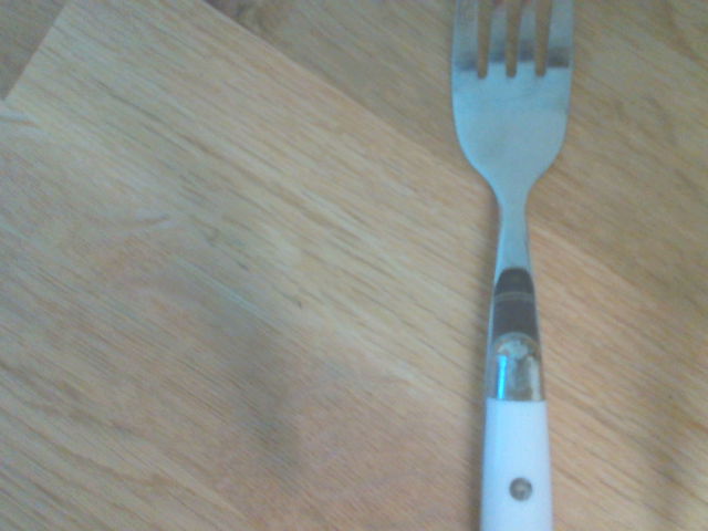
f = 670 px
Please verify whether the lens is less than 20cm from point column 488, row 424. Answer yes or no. yes
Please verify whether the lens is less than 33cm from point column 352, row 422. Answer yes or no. yes
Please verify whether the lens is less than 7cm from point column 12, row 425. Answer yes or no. no
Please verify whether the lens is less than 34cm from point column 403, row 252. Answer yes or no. yes
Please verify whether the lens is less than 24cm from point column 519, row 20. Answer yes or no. yes
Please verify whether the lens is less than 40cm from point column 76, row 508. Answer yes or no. yes
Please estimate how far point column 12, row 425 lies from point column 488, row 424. Estimated: 12.0cm.
